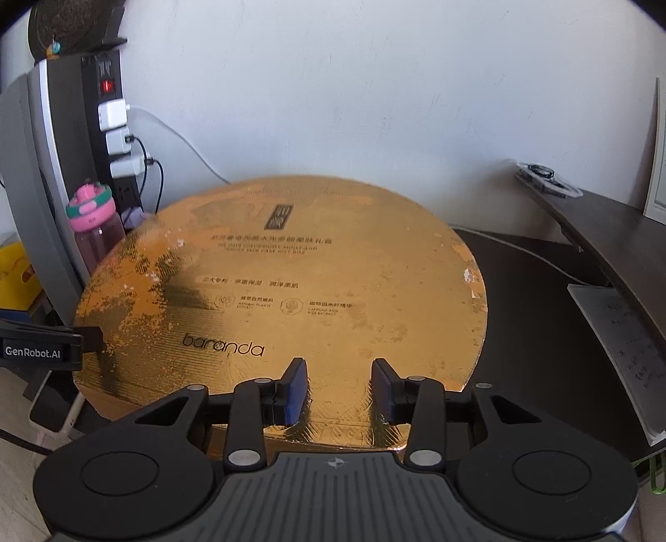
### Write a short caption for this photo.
A robot gripper faces a worn, shiny gold package on a dark desk against a pale wall.

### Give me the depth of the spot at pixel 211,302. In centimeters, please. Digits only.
18.4

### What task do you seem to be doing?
Perhaps reaching to grasp the gold package

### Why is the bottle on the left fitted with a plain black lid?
Its lid isn't black; it's pink and green.

